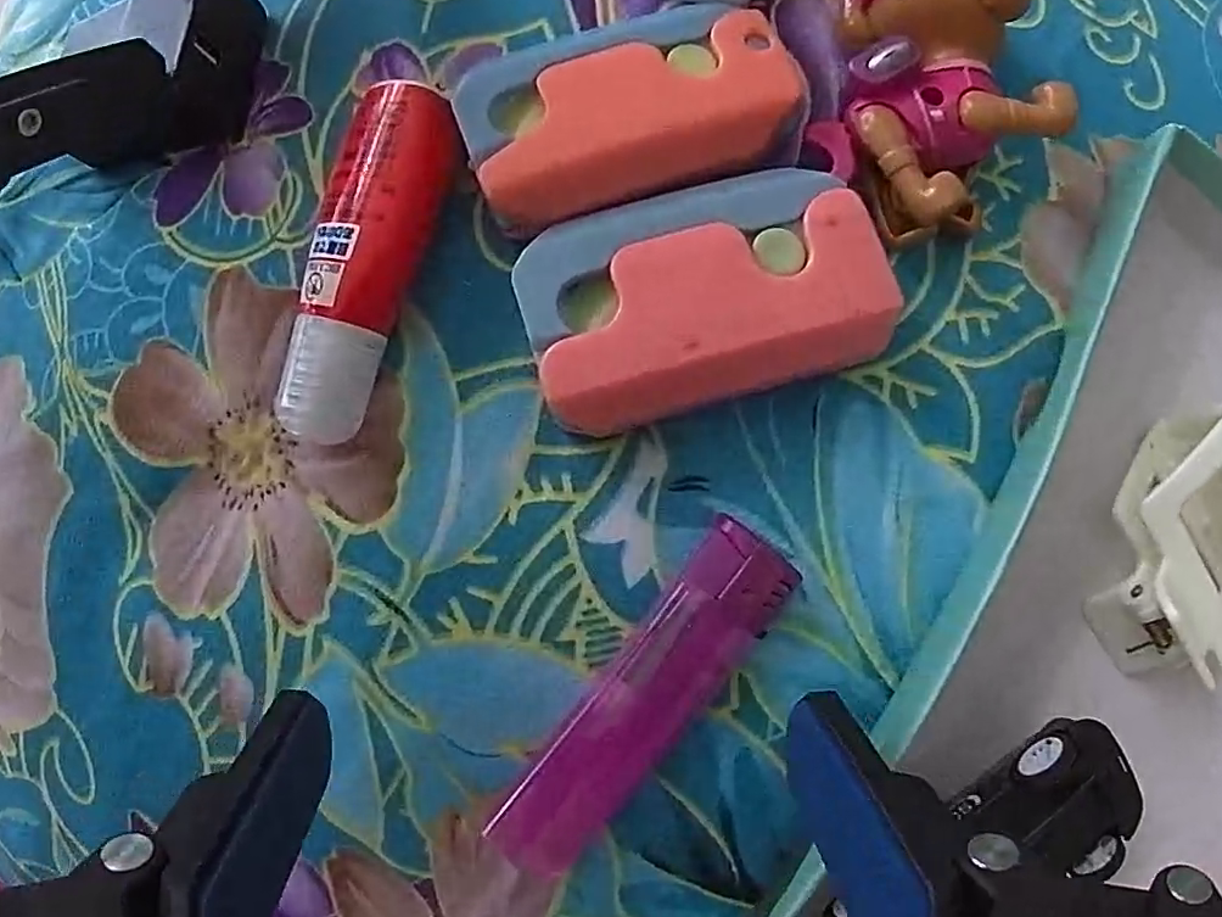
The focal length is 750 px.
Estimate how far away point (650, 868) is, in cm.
14.5
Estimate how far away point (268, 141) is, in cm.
15.5
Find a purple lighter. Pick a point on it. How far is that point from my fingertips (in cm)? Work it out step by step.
Where the fingertips would meet: at (557, 713), depth ≈ 12.9 cm
Purple lighter: at (734, 585), depth ≈ 13.3 cm
Forward = object depth - fingertip depth = 13.3 - 12.9 = 0.4 cm
Right of the fingertips ≈ 3.2 cm
Down from the fingertips ≈ -2.2 cm
Distance = √(forward² + right² + down²) = √(0.4² + 3.2² + (-2.2)²) = 3.9 cm
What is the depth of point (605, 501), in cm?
14.7
